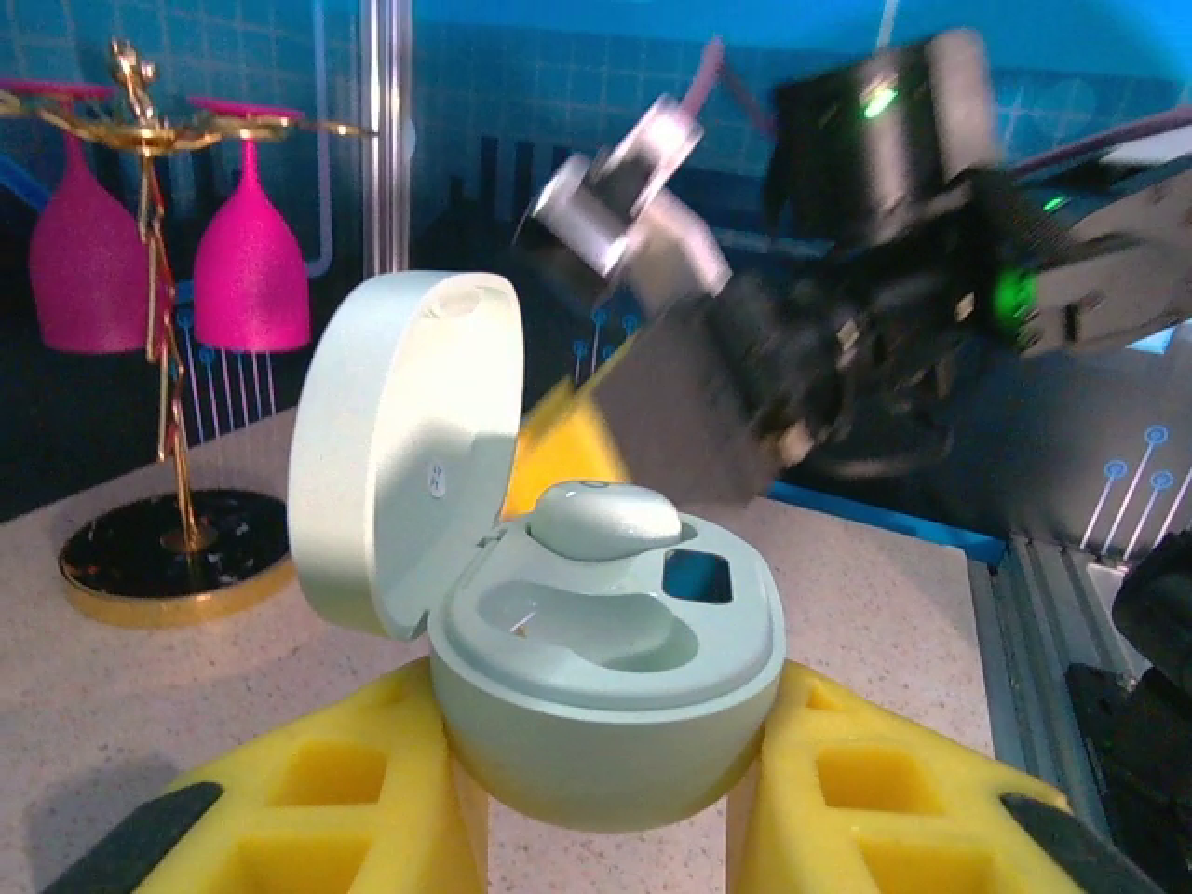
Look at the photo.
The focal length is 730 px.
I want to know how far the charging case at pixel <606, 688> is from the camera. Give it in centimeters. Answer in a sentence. Looking through the camera, the charging case at pixel <606, 688> is about 6.3 cm away.
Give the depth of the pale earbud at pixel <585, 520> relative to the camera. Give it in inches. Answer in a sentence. The camera is separated from the pale earbud at pixel <585, 520> by 3.3 in.
